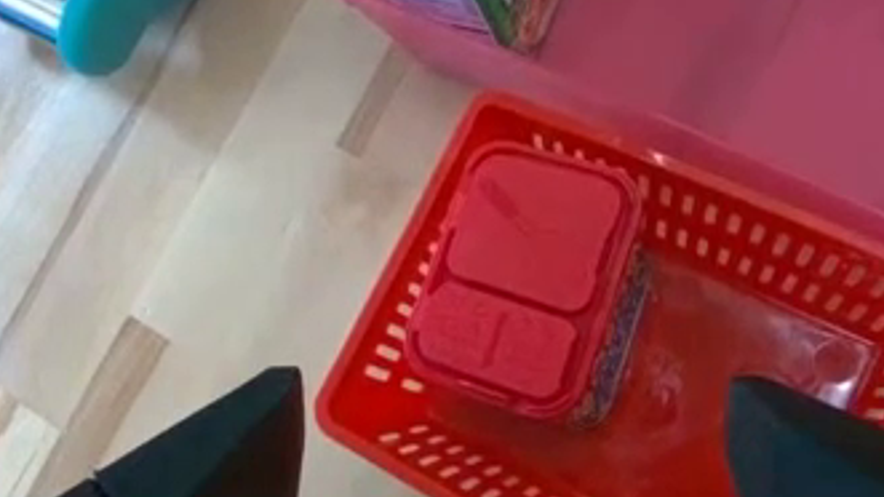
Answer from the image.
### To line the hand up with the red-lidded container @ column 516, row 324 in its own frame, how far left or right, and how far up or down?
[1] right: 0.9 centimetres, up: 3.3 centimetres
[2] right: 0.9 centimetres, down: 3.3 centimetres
2

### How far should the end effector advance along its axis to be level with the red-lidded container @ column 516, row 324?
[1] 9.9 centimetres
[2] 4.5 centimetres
1

